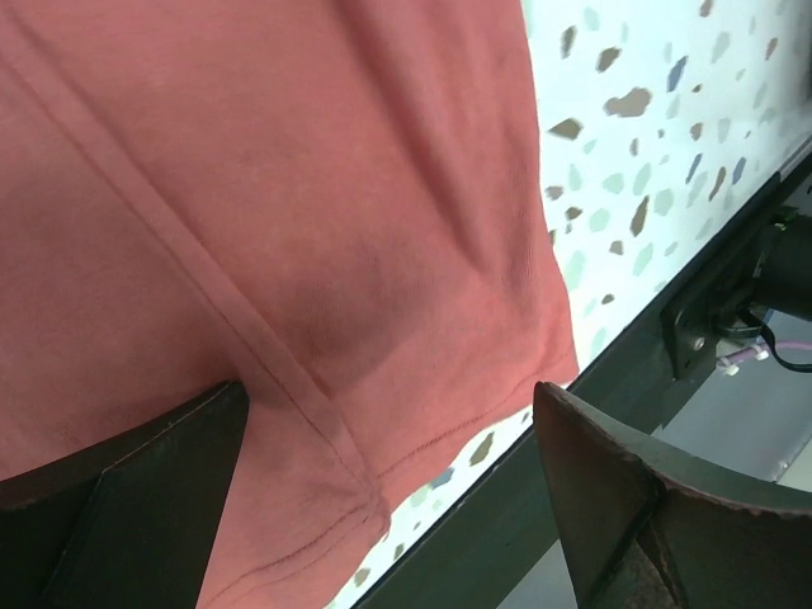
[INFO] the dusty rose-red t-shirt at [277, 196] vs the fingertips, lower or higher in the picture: higher
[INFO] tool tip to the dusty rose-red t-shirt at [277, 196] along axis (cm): 3.1
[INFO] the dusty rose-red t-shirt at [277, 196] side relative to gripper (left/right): left
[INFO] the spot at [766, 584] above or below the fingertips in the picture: below
